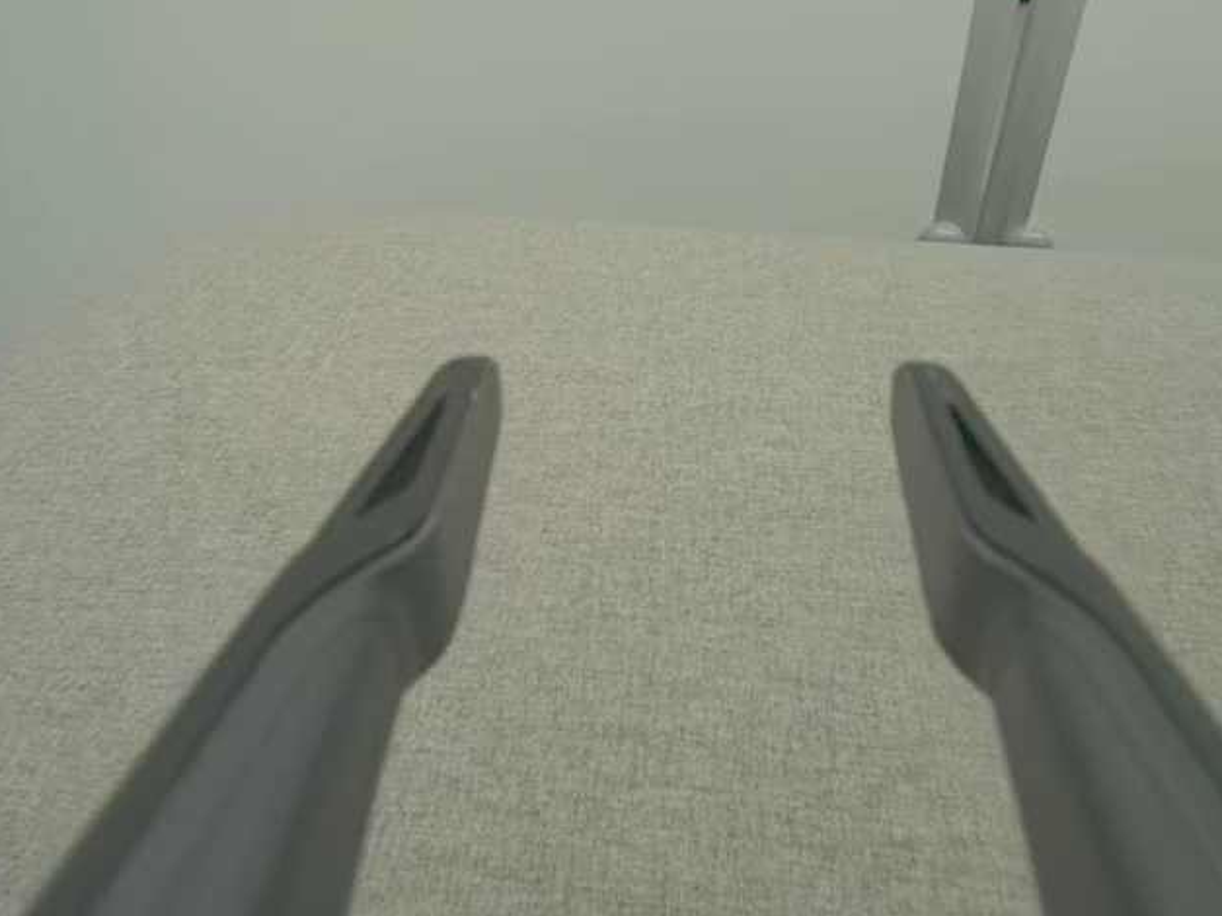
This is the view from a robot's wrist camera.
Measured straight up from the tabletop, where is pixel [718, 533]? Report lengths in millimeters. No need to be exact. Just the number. 0
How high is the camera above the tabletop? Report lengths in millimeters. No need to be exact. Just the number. 196
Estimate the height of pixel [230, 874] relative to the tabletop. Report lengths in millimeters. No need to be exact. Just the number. 137
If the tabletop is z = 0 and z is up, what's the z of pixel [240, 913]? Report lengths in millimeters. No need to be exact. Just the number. 135
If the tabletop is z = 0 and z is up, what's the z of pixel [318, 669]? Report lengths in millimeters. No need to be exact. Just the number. 137
